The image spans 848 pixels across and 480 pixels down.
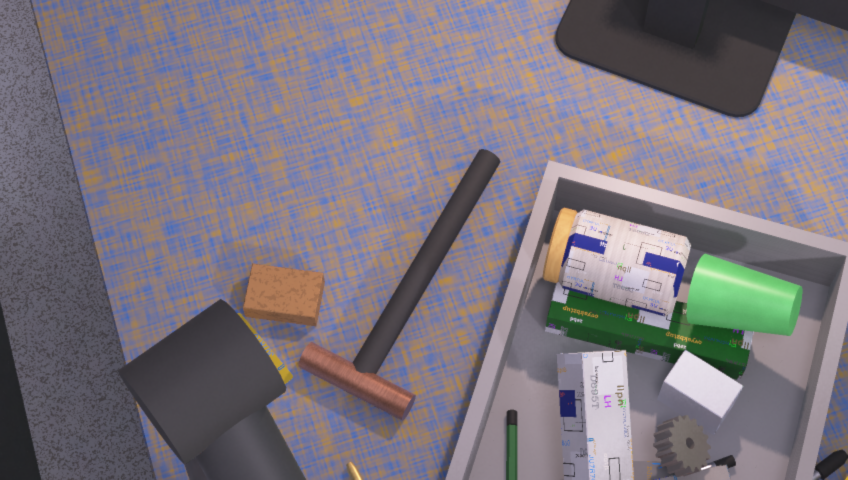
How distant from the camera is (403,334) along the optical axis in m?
1.498

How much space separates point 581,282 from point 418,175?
0.232 meters

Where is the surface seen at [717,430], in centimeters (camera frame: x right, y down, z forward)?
(26.9, 17.5, 145.1)

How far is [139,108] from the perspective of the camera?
63.20 inches

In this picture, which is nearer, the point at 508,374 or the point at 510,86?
the point at 508,374

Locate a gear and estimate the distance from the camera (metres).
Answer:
(682, 446), 1.366 metres

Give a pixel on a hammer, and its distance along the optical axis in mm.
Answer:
(402, 304), 1484 mm

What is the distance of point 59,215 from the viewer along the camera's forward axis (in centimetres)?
251.4

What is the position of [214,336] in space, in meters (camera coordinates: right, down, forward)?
(-0.094, 0.043, 0.712)

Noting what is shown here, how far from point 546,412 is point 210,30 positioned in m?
0.536

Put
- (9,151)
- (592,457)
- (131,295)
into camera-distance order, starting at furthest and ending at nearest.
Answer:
(9,151)
(131,295)
(592,457)

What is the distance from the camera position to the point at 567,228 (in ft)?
4.659

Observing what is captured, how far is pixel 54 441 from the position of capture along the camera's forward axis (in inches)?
92.80

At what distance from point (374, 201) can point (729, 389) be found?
392mm

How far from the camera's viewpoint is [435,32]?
1.638m

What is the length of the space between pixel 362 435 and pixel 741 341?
1.175 ft

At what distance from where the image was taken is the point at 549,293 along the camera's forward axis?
4.955 feet

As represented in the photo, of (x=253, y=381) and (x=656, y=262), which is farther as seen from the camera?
(x=656, y=262)

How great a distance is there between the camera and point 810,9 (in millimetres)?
1520
